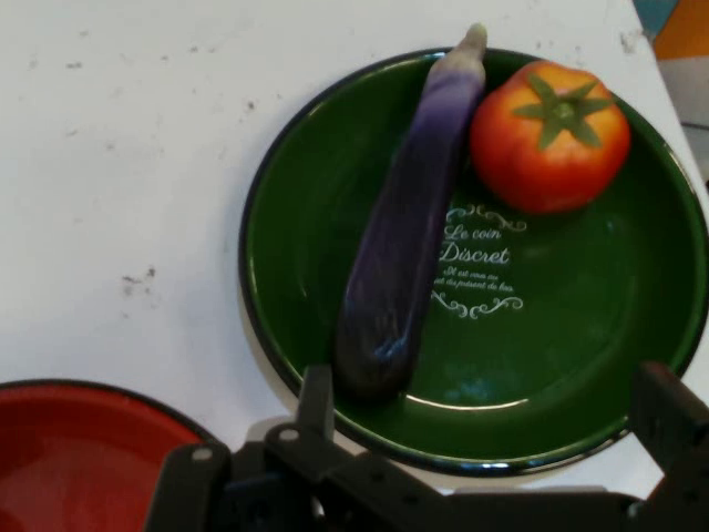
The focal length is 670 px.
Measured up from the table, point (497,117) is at 5.5 cm.
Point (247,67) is 0.0 cm above the table.
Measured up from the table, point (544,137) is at 5.9 cm.
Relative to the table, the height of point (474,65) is 4.6 cm.
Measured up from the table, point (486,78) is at 3.3 cm.
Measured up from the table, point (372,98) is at 2.1 cm.
